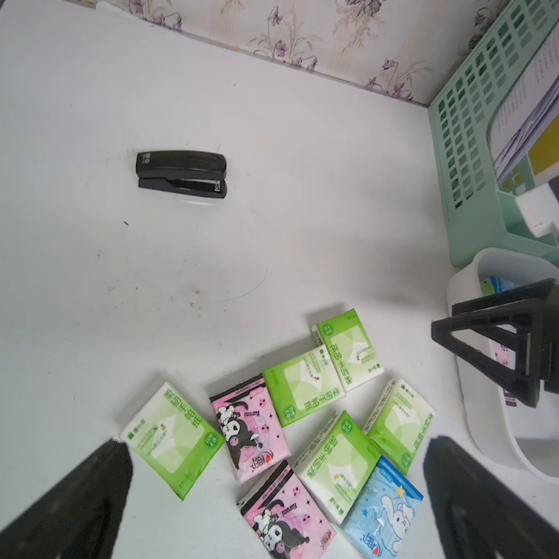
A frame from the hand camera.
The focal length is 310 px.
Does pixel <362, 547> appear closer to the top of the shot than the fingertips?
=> No.
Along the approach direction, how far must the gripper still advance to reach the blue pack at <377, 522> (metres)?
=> About 0.095 metres.
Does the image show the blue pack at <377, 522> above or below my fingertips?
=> In the image, the blue pack at <377, 522> is below the fingertips.
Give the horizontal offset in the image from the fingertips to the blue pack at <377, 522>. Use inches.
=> For the blue pack at <377, 522>: 3.4 inches right.
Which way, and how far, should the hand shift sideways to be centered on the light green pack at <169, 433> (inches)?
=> It comes to 3.7 inches left.
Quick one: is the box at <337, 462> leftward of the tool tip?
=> no
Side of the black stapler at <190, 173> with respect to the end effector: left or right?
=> Hmm, left.
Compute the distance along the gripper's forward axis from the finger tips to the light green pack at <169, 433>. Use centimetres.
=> 11.8 centimetres along the approach axis.
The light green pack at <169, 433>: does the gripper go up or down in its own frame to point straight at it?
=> Shift down.
